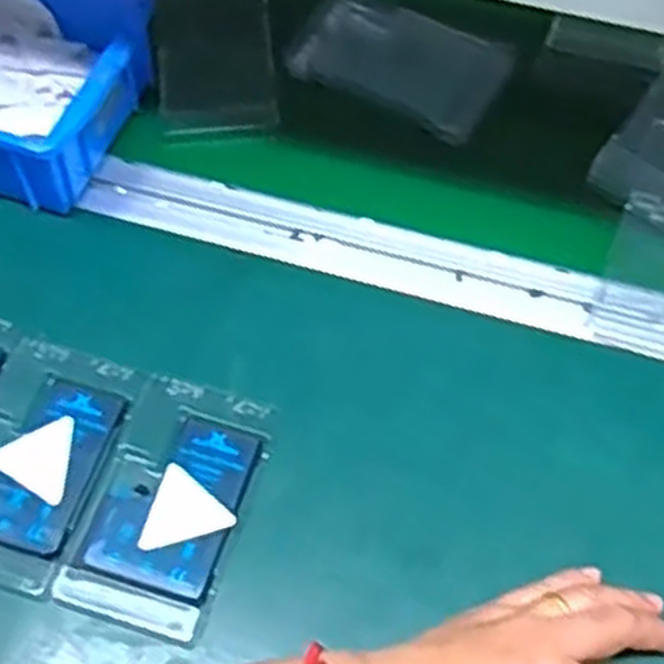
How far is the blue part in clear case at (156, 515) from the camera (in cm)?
50.9
